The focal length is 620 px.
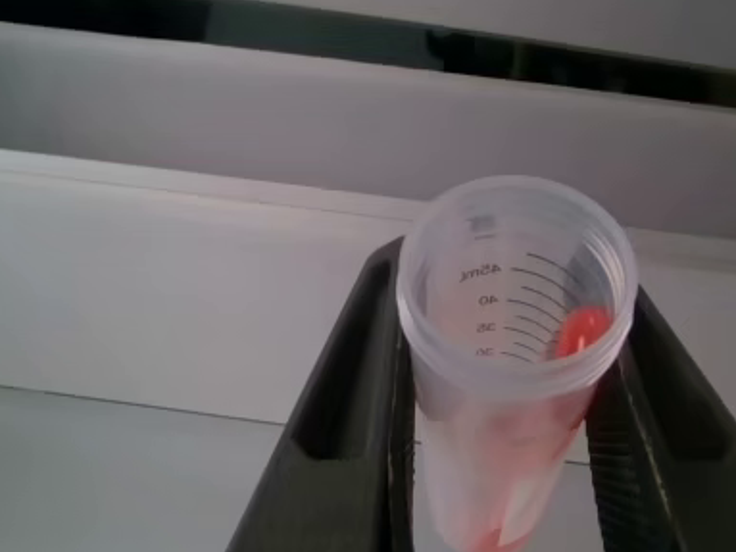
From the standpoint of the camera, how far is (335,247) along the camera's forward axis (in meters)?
0.827

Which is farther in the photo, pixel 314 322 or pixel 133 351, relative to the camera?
pixel 133 351

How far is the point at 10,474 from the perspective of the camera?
3.550 ft

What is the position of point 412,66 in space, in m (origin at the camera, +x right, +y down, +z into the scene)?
(0.099, -0.453, 1.350)

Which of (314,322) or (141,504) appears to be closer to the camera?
(314,322)

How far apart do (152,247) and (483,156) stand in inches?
20.00

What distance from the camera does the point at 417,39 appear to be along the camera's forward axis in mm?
1324

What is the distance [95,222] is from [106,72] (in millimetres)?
276

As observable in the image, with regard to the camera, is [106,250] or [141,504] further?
[141,504]

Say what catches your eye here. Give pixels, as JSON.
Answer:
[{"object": "tube", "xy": [506, 368]}]

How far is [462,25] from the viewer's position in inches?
51.65

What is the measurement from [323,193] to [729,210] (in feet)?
2.169

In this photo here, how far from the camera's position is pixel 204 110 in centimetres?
100.8

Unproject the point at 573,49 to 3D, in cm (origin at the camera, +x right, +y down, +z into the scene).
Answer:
(44.2, -48.7, 130.0)

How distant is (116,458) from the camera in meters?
1.069

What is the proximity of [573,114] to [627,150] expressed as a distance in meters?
0.106

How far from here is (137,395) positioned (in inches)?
42.27

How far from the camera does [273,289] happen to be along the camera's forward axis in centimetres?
88.7
